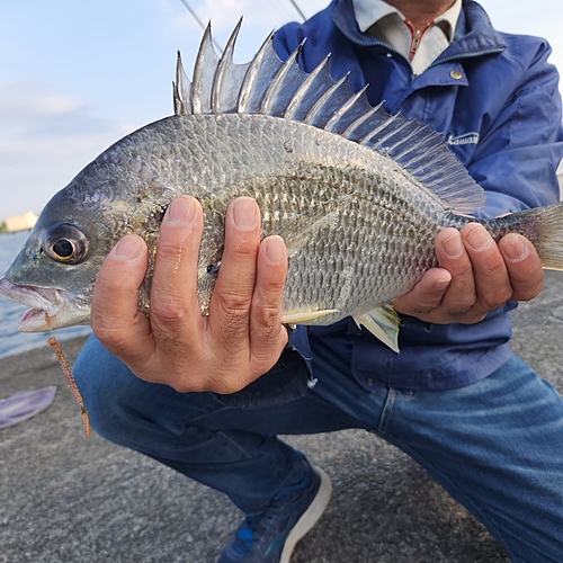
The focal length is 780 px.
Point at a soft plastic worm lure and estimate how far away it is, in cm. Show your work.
Location: (69, 377)
Opposite edges: (45, 313), (89, 436)
Apparent span = sqrt((89 - 45)**2 + (436 - 313)**2) = 131 px
Actual span ~ 6.0 cm
Depth = focal length * actual span / apparent span = 780 * 6.0 / 131 = 35.7 cm
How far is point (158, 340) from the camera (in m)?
0.356
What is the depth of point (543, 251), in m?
0.400
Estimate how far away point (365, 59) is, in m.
0.519
